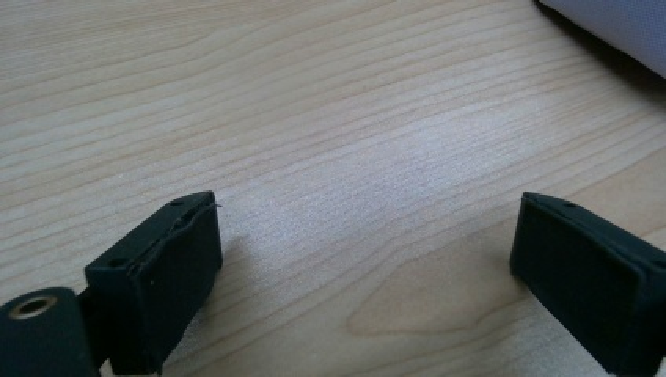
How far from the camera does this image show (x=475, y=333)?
92 mm

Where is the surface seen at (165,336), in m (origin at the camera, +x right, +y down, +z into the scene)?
(-0.032, 0.028, 0.065)

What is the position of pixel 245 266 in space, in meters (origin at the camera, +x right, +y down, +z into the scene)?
(-0.026, 0.023, 0.101)

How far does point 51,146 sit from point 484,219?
0.15m

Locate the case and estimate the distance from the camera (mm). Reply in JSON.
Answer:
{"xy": [619, 24], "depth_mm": 125}

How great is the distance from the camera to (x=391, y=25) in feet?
0.49

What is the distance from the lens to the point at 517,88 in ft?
0.44

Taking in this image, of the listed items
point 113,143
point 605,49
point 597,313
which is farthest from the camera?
point 605,49

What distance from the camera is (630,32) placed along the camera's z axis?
12.2cm

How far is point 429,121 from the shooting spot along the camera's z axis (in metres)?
0.12

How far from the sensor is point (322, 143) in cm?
12.1

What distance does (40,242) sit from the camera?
4.05 inches

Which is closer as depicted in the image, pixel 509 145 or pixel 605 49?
pixel 509 145

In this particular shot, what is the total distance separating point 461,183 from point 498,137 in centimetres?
2.5

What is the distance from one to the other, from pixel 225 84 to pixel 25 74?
80mm

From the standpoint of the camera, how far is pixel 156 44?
0.469 feet

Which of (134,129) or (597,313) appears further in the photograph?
(134,129)
